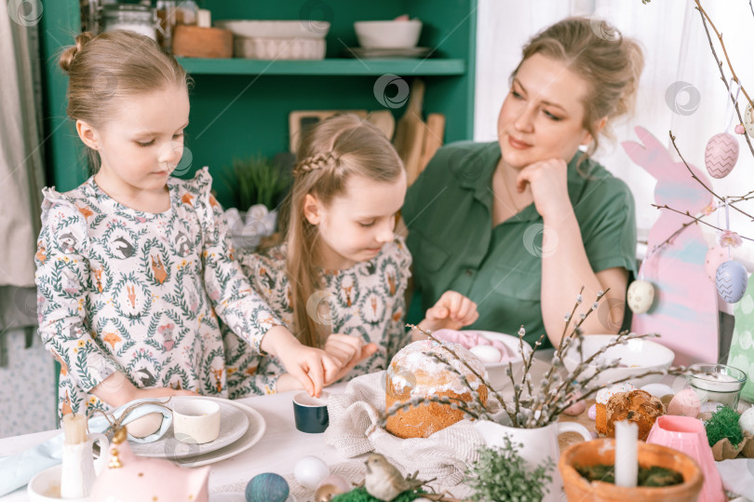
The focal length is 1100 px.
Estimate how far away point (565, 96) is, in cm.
241.0
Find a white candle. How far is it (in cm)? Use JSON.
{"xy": [626, 454], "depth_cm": 135.5}
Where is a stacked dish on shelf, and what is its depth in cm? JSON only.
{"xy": [277, 38], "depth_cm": 294.6}
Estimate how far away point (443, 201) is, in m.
2.751
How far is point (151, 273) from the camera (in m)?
2.120
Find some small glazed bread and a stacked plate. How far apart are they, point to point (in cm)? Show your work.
Small glazed bread: pixel (428, 384), depth ≈ 173.0 cm
Stacked plate: pixel (217, 450), depth ≈ 175.9 cm
Offset across the image ≈ 35.4 cm
Depth offset = 175.9 - 173.0 = 2.9 cm
Total distance = √(offset across the image² + depth offset²) = √(35.4² + 2.9²) = 35.5 cm
